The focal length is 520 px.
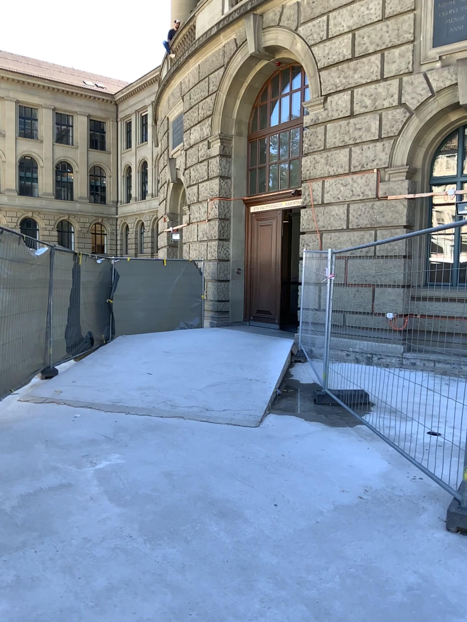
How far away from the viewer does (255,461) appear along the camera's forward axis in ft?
13.9

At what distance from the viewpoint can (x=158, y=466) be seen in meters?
4.07

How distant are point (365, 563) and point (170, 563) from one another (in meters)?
1.03

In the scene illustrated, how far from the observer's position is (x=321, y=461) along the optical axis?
14.1 feet

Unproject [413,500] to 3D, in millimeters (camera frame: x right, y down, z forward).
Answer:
(1241, 1328, 3592)

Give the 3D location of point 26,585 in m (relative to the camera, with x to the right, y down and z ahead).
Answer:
(-0.99, 1.32, 2.47)

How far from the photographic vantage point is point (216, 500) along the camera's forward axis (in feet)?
11.3

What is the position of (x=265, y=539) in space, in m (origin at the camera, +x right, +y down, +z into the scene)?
(0.17, 1.31, 2.95)

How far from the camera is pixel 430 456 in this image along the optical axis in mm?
3848

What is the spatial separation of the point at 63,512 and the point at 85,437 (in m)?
1.54

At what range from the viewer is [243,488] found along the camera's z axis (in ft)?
12.1

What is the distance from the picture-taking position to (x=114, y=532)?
2.99 metres

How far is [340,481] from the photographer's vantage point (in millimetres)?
3885

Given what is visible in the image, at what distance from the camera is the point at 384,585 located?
257cm
